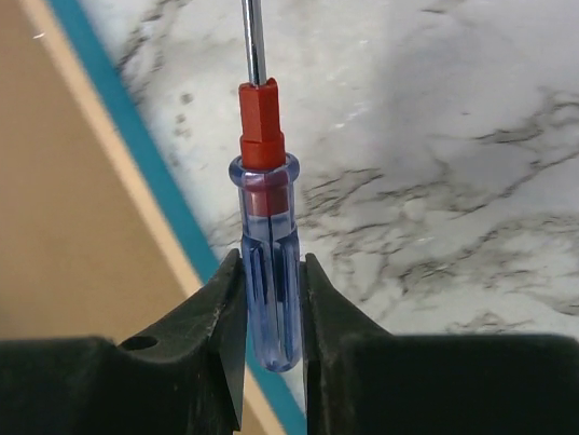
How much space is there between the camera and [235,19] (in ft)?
0.587

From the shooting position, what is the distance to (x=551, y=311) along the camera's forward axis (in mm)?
170

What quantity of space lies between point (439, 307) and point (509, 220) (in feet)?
0.171

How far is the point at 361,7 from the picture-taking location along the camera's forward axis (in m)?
0.155

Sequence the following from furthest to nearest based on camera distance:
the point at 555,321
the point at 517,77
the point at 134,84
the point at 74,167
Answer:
the point at 74,167 > the point at 134,84 > the point at 555,321 > the point at 517,77

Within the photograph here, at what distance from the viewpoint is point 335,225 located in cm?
19.8

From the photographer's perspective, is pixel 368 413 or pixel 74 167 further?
pixel 74 167

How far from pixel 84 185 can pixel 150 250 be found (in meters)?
0.056

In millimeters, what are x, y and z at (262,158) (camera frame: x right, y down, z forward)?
(-7, -17, 117)

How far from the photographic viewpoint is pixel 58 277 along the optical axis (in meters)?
0.303

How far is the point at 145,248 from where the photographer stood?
9.86 inches

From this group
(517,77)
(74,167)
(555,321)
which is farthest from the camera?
(74,167)

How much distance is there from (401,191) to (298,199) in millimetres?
50

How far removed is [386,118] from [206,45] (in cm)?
8.9

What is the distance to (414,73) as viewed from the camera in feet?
0.512

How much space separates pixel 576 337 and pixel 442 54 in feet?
0.413

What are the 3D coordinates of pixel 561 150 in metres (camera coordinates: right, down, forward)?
(0.096, -0.024, 0.145)

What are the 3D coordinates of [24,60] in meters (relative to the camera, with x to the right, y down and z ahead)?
(-0.152, -0.089, 0.239)

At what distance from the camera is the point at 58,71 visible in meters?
0.229

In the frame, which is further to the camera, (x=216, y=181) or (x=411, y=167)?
(x=216, y=181)

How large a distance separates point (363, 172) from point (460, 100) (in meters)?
0.048

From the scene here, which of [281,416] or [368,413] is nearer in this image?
[368,413]

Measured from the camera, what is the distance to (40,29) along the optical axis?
0.205 m
